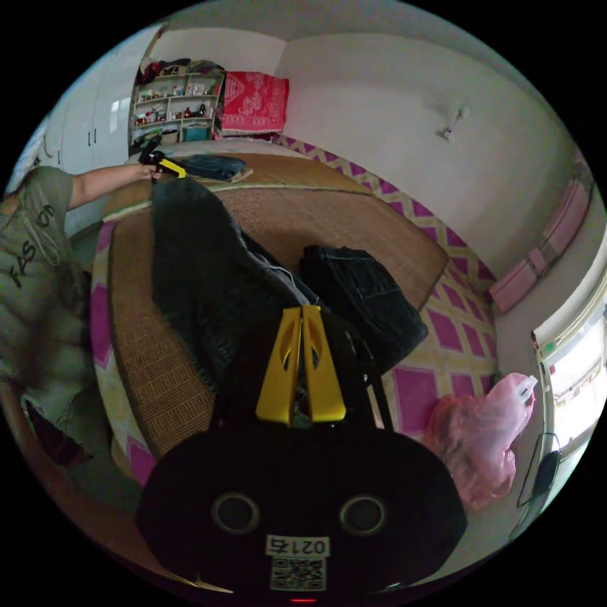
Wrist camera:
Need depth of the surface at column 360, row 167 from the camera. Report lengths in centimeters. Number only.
176.4
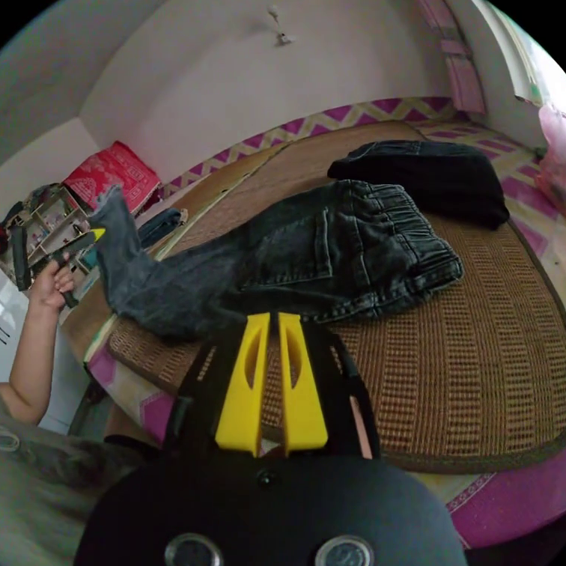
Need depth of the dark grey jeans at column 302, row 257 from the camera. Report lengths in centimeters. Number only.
37.6
